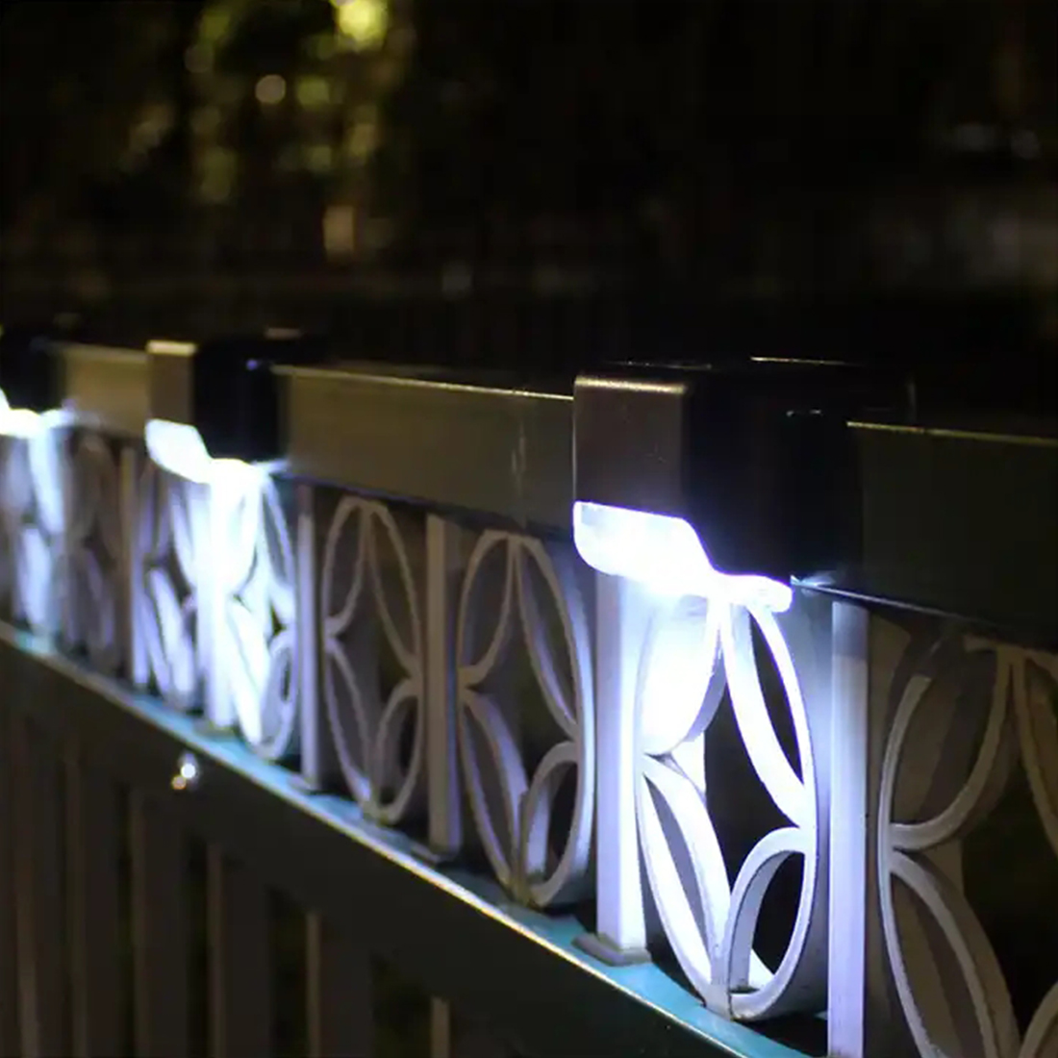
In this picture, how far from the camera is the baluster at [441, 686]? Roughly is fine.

91cm

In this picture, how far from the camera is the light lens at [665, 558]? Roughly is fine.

73cm

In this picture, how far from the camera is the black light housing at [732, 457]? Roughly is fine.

70cm

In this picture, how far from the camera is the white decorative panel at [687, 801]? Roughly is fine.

79cm

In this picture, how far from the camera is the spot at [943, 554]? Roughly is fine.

66cm

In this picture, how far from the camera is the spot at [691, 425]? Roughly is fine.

70cm

